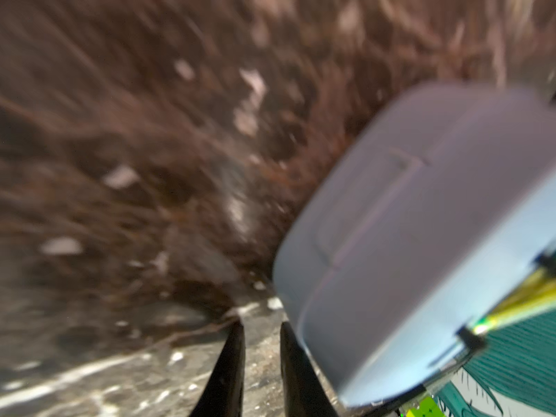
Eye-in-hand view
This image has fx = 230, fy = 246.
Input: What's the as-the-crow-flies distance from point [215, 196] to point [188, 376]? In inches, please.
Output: 3.2 inches
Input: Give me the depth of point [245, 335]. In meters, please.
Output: 0.100 meters
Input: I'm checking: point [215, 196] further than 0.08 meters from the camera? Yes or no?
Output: no
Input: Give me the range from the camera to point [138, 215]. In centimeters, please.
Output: 5.3 centimeters
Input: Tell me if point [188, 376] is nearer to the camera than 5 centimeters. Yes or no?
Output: no
